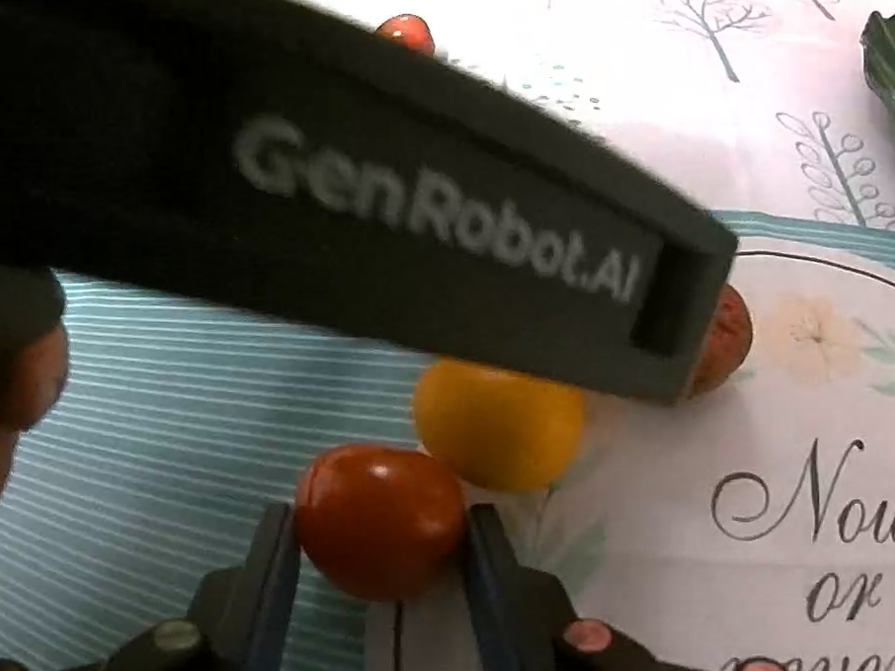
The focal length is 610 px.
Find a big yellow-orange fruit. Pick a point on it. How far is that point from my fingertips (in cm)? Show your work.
Where the fingertips would meet: at (383, 529), depth ~ 12.9 cm
Big yellow-orange fruit: at (505, 430), depth ~ 11.6 cm
Forward = object depth - fingertip depth = 11.6 - 12.9 = -1.3 cm
Right of the fingertips ~ 2.4 cm
Down from the fingertips ~ -2.3 cm
Total distance = sqrt(forward**2 + right**2 + down**2) = sqrt((-1.3)**2 + 2.4**2 + (-2.3)**2) = 3.6 cm
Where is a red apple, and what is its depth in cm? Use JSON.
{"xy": [401, 24], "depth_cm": 24.4}
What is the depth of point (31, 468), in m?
0.173
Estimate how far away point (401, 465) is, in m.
0.111
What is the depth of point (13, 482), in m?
0.172
